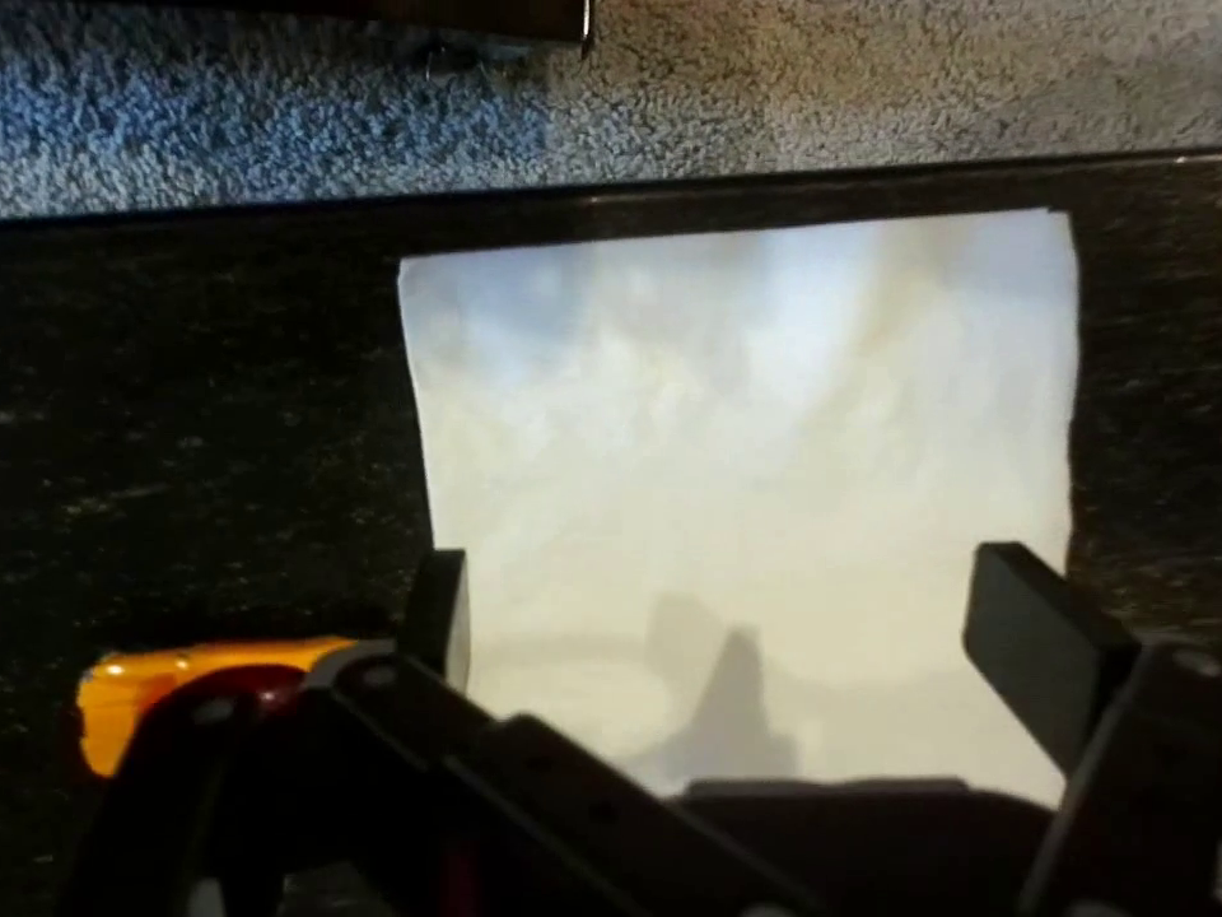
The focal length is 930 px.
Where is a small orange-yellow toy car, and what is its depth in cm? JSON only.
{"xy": [130, 679], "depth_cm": 20.0}
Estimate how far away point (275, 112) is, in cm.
55.0
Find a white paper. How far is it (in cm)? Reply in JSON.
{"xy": [747, 415], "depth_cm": 22.7}
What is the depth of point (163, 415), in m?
0.208
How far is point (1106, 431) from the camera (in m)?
0.243
